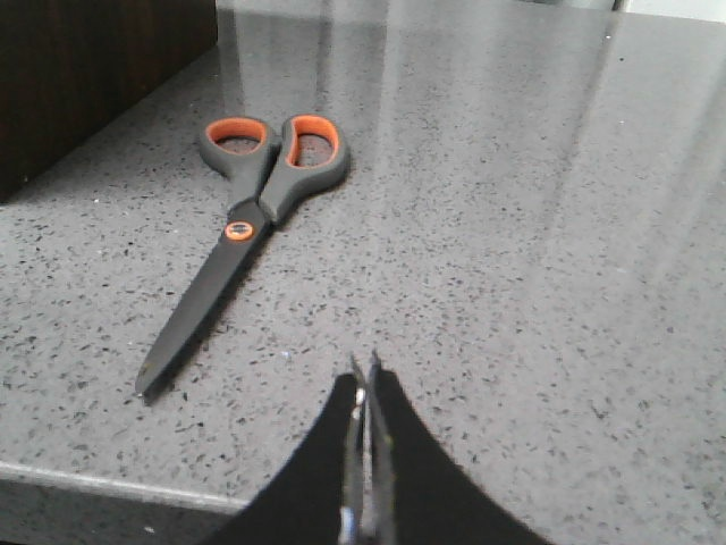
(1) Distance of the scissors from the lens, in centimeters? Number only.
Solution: 24.6
